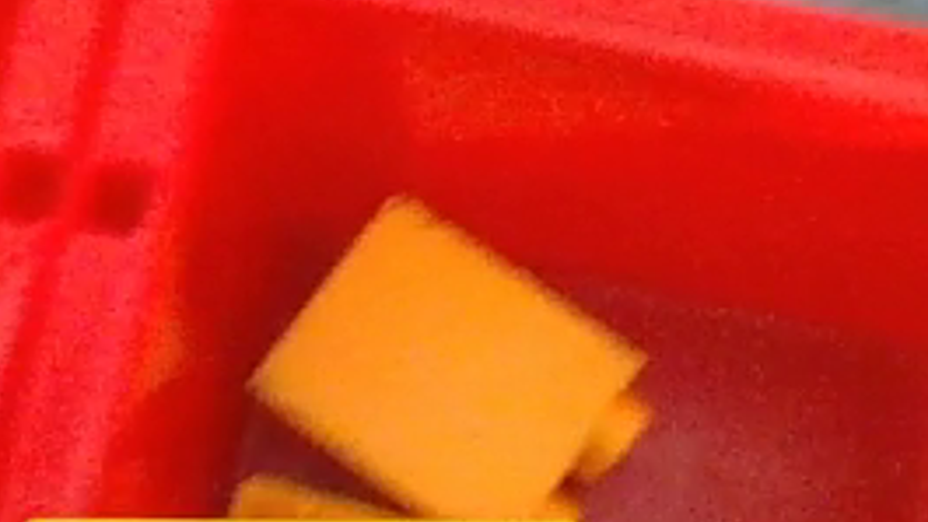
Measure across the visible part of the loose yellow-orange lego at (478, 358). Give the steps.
Physical span: about 3.2 cm
Opposite edges: (386, 489), (534, 280)
Apparent span = sqrt((534 - 386)^2 + (489 - 280)^2) = 256 px
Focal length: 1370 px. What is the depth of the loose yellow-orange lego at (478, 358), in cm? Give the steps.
Depth = focal length * physical span / apparent span = 1370 * 3.2 / 256 = 17.1 cm
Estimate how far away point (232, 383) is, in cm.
18.6
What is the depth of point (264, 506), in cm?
19.0
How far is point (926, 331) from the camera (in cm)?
18.9
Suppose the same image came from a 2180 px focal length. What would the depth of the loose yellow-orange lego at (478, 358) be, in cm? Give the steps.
Depth = focal length * physical span / apparent span = 2180 * 3.2 / 256 = 27.2 cm
